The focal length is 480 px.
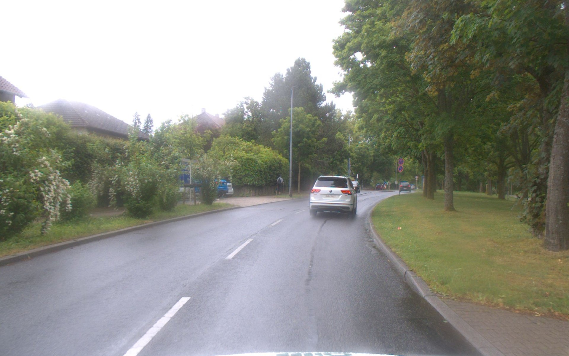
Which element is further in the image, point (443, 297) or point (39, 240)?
point (39, 240)

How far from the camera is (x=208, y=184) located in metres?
23.1

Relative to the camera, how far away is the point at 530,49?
29.1 ft

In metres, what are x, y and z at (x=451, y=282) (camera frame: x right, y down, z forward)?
(2.31, 1.45, 6.83)

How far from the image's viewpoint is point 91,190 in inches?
601

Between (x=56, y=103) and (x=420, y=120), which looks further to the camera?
(x=56, y=103)

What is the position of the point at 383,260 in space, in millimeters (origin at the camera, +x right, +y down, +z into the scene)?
(1831, 1586, 9315)

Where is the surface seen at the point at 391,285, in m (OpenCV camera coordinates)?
(1.53, 1.58, 7.15)

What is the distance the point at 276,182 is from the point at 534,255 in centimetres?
3623

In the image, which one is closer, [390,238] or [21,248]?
[21,248]

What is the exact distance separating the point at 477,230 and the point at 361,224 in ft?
14.2

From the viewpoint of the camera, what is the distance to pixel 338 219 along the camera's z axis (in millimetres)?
18423

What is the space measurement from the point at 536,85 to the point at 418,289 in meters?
6.45

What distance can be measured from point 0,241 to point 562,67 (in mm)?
10498

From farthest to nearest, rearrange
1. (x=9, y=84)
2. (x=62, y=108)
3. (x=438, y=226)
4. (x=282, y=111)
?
(x=282, y=111) > (x=62, y=108) > (x=9, y=84) > (x=438, y=226)

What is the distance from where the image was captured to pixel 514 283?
6716mm

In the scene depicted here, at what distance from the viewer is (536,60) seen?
8.96m

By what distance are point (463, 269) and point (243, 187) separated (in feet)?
101

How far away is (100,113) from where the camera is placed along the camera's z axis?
159ft

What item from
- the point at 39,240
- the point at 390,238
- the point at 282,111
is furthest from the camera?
the point at 282,111

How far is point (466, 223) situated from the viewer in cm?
1535

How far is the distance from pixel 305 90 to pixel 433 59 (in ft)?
132

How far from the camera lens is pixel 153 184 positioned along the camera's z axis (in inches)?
623
